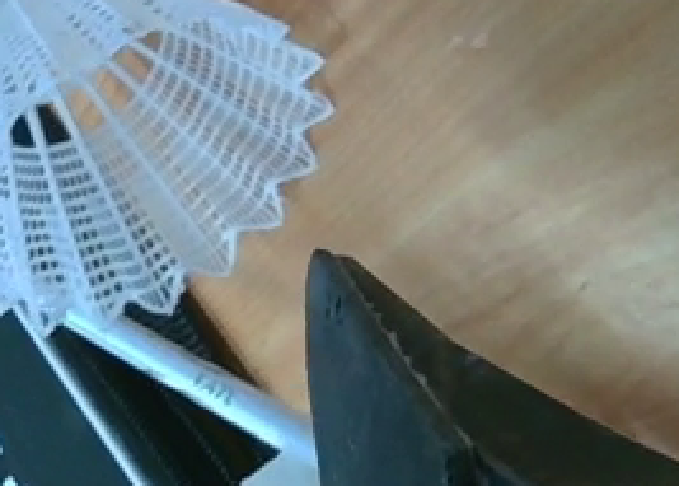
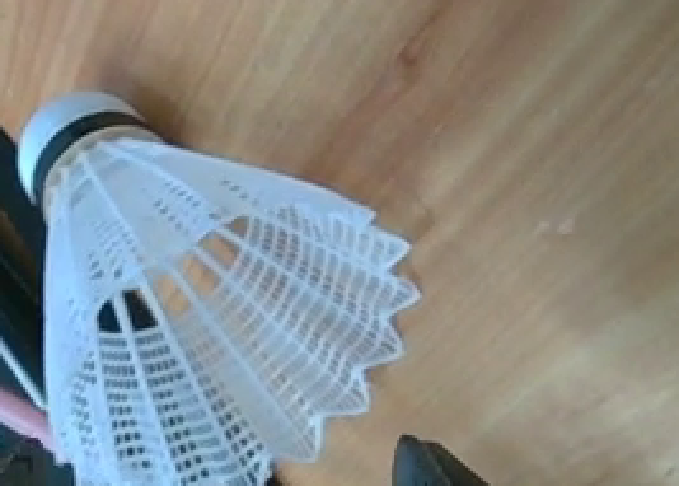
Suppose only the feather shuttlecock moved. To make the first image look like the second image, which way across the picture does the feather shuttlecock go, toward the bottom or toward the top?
Toward the bottom
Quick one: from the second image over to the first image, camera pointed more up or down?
Down
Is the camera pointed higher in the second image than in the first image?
Yes
